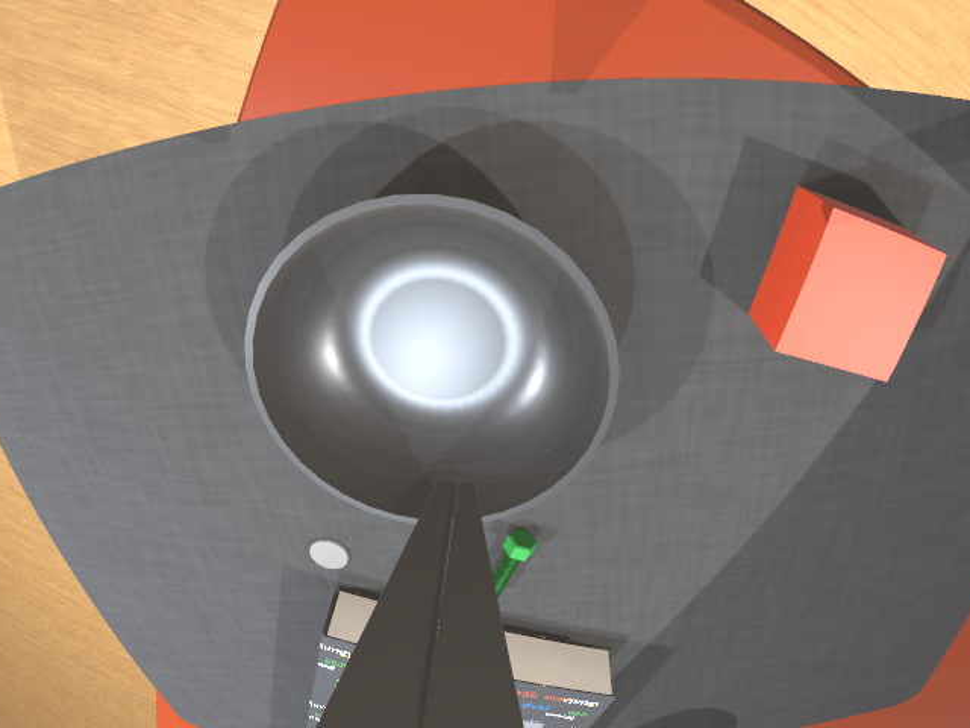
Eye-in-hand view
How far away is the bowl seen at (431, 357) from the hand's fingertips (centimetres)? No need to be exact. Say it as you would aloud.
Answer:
eleven centimetres
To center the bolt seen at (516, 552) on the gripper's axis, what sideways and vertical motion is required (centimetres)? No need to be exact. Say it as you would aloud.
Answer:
right one centimetre, down twelve centimetres
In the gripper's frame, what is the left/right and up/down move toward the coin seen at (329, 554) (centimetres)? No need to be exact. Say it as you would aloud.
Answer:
left eight centimetres, down fourteen centimetres
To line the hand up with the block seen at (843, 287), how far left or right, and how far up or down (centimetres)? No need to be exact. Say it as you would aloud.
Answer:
right twelve centimetres, up two centimetres
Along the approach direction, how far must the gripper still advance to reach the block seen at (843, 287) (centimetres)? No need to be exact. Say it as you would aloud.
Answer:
eight centimetres
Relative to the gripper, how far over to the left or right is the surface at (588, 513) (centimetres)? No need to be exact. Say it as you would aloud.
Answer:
right five centimetres
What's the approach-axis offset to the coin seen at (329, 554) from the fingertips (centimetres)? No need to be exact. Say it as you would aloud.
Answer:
eleven centimetres
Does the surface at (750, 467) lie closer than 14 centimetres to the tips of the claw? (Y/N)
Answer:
N
